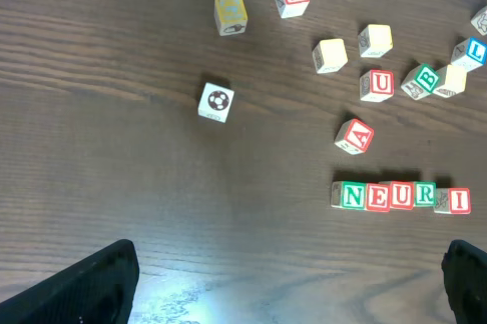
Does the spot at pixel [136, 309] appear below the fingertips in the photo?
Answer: yes
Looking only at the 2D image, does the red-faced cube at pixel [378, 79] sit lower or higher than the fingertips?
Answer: higher
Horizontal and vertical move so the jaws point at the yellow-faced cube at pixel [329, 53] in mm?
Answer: right: 47, up: 2
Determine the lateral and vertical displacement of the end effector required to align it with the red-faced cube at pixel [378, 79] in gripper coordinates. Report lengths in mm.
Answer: right: 107, down: 28
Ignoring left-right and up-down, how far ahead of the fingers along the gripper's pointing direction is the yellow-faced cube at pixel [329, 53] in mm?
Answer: 313
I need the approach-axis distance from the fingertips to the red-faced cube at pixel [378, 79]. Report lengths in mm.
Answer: 312
